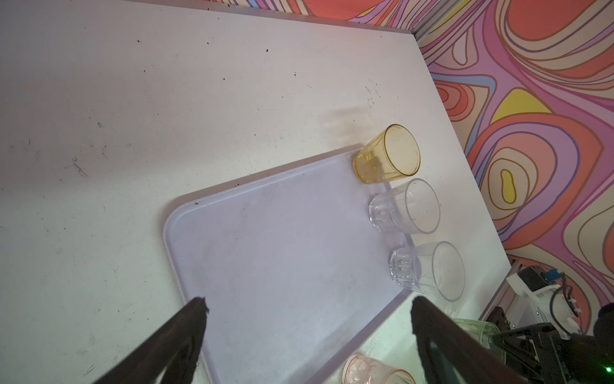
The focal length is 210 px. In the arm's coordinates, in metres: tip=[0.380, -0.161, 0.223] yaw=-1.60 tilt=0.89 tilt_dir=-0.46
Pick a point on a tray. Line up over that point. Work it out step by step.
Tray: at (276, 247)
Where the gripper would land: (230, 281)
Offset right in the image ≈ 0.058 m
Offset up in the image ≈ 0.040 m
Image right, in the arm's axes = (cos(yaw), sin(yaw)) = (cos(-1.60), sin(-1.60)) = (-0.029, -1.000)
Image up, in the arm's axes = (-sin(yaw), cos(yaw)) = (1.000, -0.029)
Move = offset right × image right + offset up × image up = 0.058 × (-0.029, -1.000) + 0.040 × (1.000, -0.029) = (0.038, -0.059) m
New position = tip + move = (0.380, -0.161) + (0.038, -0.059) = (0.418, -0.220) m
Distance to move = √(0.038² + (-0.059)²) = 0.070 m
Lined up already (within 0.02 m)? 0.070 ≥ 0.02, so no
